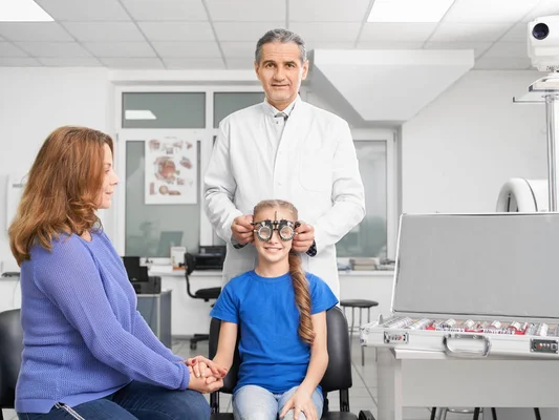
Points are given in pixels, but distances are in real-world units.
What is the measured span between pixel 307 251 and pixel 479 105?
4.95m

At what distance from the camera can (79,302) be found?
4.09ft

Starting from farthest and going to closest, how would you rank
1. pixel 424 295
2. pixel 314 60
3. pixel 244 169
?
pixel 314 60, pixel 244 169, pixel 424 295

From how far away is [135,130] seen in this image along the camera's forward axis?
645 cm

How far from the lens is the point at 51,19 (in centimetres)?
482

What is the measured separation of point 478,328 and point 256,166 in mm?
835

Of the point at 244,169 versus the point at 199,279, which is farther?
the point at 199,279

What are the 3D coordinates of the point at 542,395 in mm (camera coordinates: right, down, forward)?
(735, 517, 1647)

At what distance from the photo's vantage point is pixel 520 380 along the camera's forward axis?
5.43 feet

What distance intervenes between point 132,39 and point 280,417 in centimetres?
447

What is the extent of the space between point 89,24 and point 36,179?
13.1 feet

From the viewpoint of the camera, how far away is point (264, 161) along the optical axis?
6.19 feet

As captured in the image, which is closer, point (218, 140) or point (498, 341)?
point (498, 341)

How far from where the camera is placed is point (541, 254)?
1554mm

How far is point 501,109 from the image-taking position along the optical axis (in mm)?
6146

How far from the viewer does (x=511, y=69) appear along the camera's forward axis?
20.1 feet

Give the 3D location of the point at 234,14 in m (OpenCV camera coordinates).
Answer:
(-0.36, -1.55, 4.69)

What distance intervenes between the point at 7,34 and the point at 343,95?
3066 mm

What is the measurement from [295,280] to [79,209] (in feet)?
2.13

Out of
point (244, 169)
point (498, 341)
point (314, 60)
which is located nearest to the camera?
point (498, 341)

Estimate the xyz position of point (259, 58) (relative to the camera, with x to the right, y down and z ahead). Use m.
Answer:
(-0.06, -0.46, 1.80)

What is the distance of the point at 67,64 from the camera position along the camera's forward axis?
19.7ft

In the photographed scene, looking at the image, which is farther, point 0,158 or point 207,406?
point 0,158
